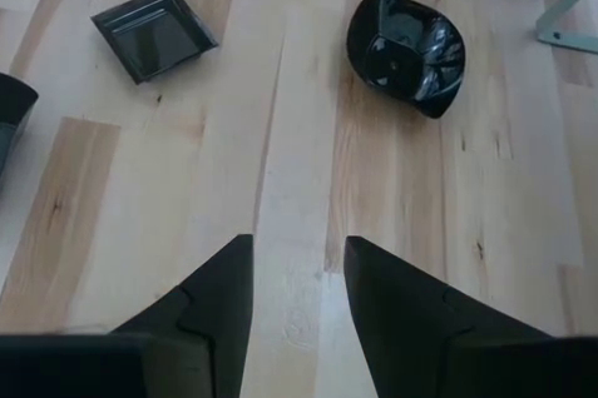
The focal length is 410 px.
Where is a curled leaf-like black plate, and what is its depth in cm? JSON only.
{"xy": [406, 54], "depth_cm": 28.6}
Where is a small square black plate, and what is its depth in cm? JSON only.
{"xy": [156, 34], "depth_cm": 28.0}
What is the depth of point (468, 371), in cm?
5.4
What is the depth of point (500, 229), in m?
0.27
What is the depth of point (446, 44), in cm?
28.5
